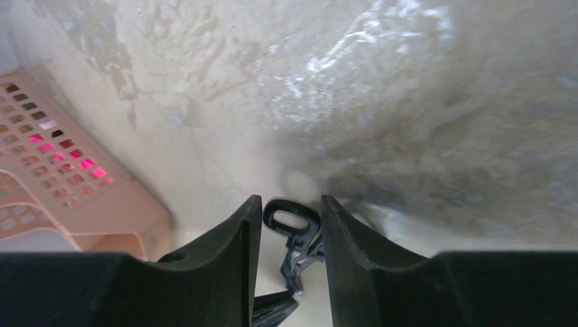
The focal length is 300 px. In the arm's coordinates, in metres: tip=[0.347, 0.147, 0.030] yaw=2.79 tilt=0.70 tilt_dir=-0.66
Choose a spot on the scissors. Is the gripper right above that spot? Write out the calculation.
Scissors: at (304, 238)
Going straight down, the gripper lands at: (311, 180)
Gap right in the picture ~ 0.000 m
Gap up in the picture ~ -0.045 m
Picture right, in the arm's axes = (cos(yaw), sin(yaw)) = (cos(2.79), sin(2.79)) = (-0.939, 0.344)
Picture up, in the arm's axes = (-sin(yaw), cos(yaw)) = (-0.344, -0.939)
Move = gap right * picture right + gap up * picture up = 0.000 * (-0.939, 0.344) + (-0.045) * (-0.344, -0.939) = (0.015, 0.042) m
Target = tip + move = (0.347, 0.147) + (0.015, 0.042) = (0.362, 0.189) m
Distance to move = sqrt(0.015**2 + 0.042**2) = 0.045 m
Lined up (within 0.02 m)? 0.045 >= 0.02, so no
